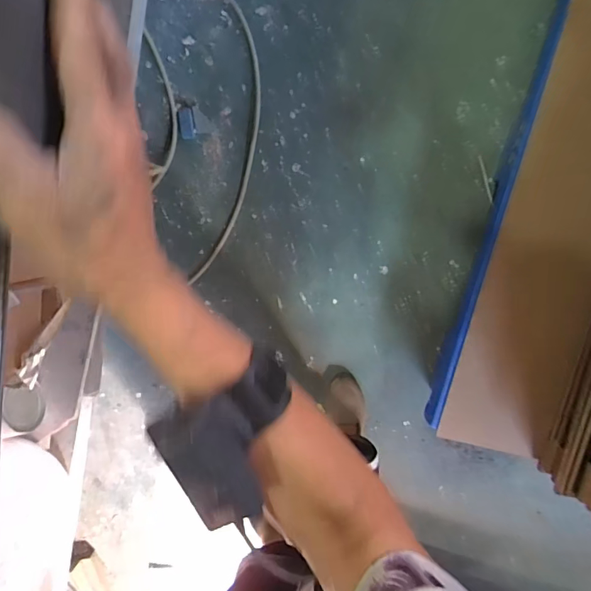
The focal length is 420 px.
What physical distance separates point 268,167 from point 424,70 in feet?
1.201

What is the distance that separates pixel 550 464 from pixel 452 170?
63.4 cm

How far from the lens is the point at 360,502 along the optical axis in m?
0.243

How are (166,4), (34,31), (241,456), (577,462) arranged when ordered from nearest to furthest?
(34,31) < (241,456) < (577,462) < (166,4)

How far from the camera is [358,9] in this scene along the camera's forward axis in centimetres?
87.0

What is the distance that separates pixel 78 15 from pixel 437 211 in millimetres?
846

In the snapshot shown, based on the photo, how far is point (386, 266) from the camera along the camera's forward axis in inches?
36.98

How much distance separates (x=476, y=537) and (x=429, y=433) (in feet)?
1.181

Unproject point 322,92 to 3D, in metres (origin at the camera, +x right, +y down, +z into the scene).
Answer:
(0.056, -0.428, 0.890)

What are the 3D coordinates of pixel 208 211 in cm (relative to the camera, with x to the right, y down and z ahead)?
(-19.4, -18.7, 94.3)

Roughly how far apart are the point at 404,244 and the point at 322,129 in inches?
11.93

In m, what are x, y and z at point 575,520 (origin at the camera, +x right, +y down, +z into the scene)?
(0.666, 0.534, 1.006)

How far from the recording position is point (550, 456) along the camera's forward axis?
2.729ft

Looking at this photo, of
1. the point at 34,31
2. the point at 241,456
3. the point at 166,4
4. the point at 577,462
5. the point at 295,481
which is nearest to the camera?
the point at 34,31

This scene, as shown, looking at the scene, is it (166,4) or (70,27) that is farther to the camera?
(166,4)

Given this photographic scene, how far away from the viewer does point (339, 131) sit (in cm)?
90.0

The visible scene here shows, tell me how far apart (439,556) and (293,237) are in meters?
0.897

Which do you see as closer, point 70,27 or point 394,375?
point 70,27

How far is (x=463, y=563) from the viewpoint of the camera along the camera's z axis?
1102 millimetres

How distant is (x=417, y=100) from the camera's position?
85.5 centimetres

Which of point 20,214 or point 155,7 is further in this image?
point 155,7

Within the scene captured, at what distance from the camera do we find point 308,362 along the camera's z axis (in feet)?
3.286

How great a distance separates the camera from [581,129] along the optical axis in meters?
0.753
